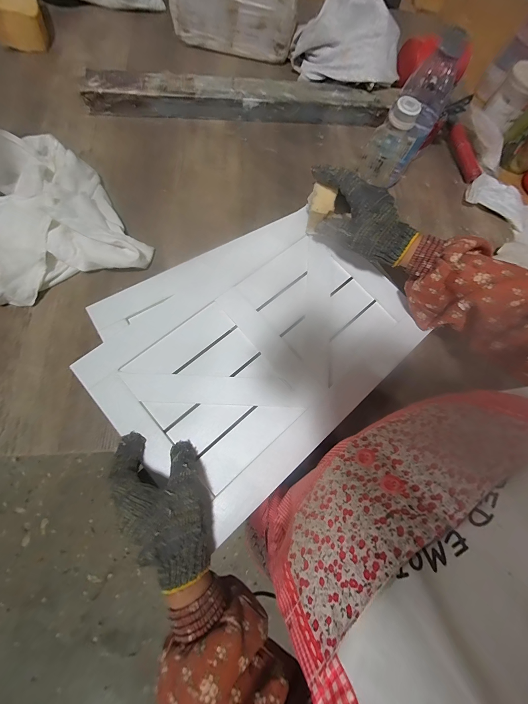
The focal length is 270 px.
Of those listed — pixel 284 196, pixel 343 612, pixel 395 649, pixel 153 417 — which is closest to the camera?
pixel 395 649

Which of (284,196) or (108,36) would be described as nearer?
(284,196)

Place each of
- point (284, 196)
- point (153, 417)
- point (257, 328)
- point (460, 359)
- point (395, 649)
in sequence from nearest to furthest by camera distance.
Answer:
point (395, 649) → point (153, 417) → point (257, 328) → point (460, 359) → point (284, 196)

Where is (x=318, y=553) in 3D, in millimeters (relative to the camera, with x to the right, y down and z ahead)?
(41, 152, 203)

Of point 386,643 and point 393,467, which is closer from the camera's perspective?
point 386,643

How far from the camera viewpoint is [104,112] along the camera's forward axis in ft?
1.585

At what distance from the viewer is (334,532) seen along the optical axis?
0.204m

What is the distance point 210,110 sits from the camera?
19.65 inches

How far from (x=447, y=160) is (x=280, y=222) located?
415mm

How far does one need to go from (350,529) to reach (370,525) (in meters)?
0.016

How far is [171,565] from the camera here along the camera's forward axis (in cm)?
24.2

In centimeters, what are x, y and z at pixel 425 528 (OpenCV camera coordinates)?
(10.5, 11.5, 17.5)

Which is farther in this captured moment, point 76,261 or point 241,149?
point 241,149

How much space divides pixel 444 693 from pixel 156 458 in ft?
0.911

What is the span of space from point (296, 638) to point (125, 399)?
0.273m

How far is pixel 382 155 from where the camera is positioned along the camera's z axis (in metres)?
0.363

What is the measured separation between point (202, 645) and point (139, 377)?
0.259 metres

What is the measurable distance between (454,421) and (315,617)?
0.585ft

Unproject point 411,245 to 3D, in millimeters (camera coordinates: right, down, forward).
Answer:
(181, -131, 332)

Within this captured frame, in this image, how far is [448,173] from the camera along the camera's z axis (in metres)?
0.542

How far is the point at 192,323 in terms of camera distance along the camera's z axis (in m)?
0.368

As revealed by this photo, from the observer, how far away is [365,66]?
495mm

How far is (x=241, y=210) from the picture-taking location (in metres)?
0.450
